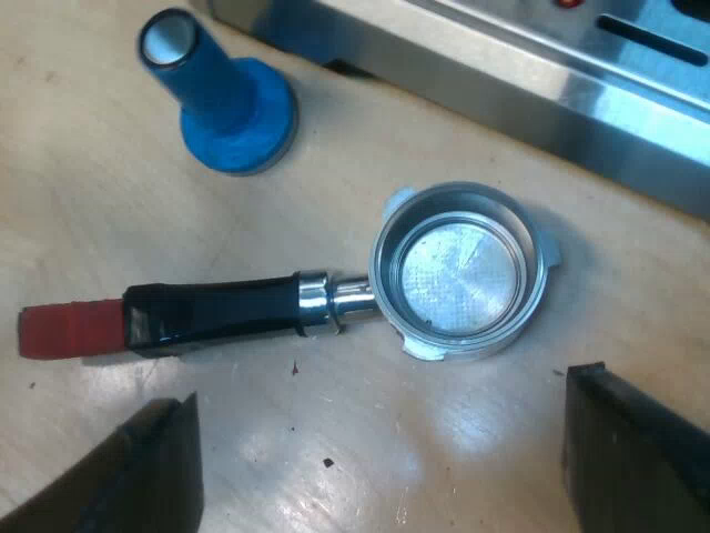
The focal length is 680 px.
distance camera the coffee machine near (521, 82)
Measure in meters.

0.224 metres

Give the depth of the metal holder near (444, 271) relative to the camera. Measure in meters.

0.246 metres

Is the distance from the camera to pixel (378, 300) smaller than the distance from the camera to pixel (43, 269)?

yes

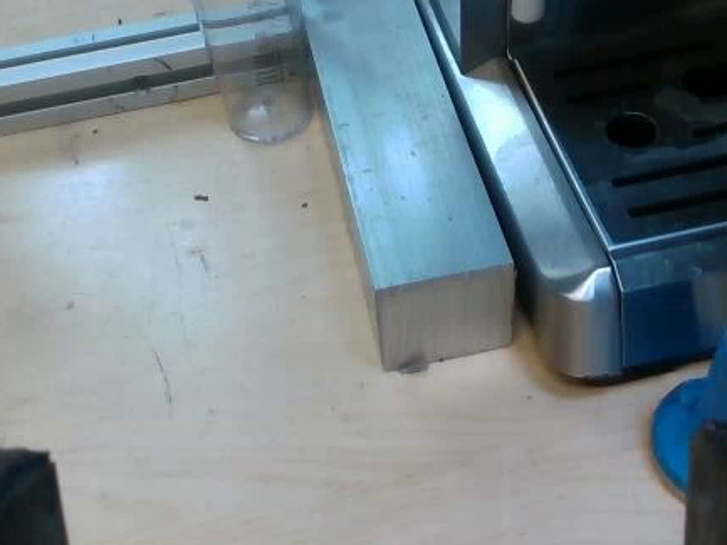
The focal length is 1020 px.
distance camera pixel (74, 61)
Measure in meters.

0.496 metres

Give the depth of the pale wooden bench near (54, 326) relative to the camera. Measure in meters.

0.427 metres

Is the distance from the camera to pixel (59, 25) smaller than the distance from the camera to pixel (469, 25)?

no

